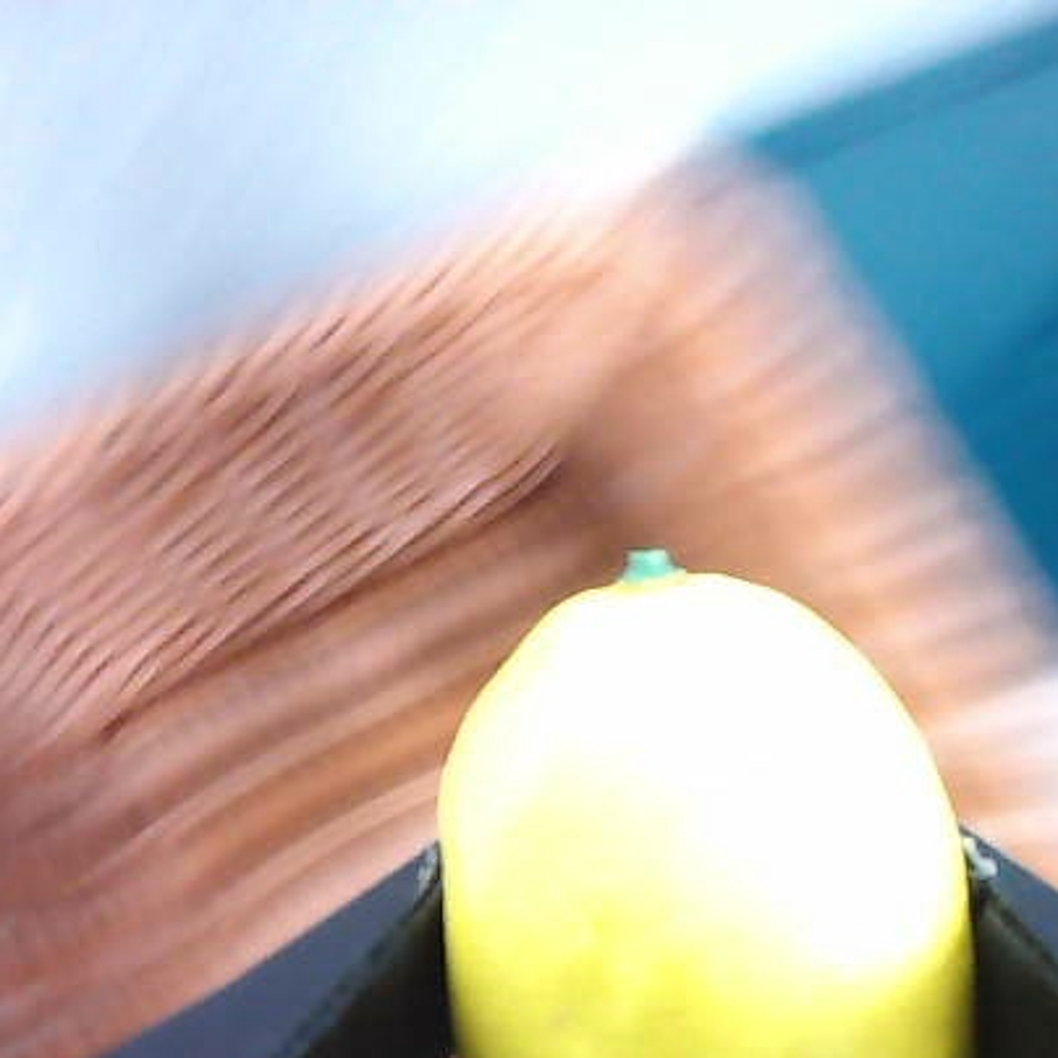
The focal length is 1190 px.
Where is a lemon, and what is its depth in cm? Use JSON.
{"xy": [713, 928], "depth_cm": 9.3}
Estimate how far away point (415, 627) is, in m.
0.27
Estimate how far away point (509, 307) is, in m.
0.24
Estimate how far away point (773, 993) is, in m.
0.09
